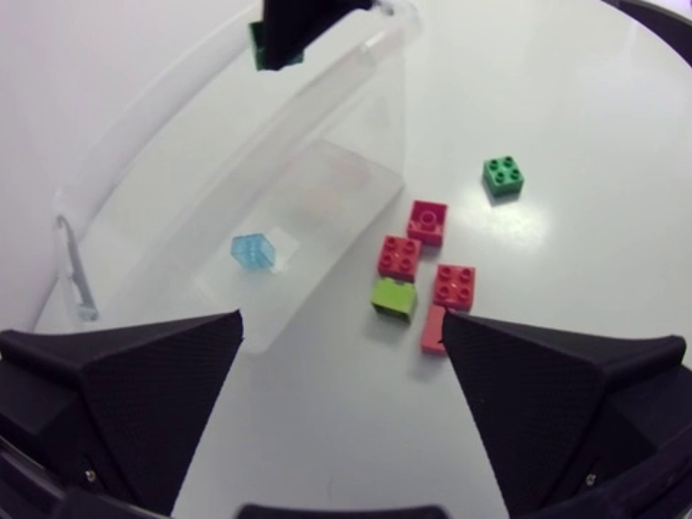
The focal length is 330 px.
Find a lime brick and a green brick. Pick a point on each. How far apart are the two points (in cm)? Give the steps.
Lime brick: at (395, 300), depth ≈ 23.8 cm
Green brick: at (503, 176), depth ≈ 27.4 cm
Difference across the image ≈ 15.1 cm
Depth difference = 27.4 - 23.8 = 3.6 cm
Distance = sqrt(difference across the image^2 + depth difference^2) = sqrt(15.1^2 + 3.6^2) = 15.5 cm
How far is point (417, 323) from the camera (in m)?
0.26
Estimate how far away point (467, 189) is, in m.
0.30
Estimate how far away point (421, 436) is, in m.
0.21
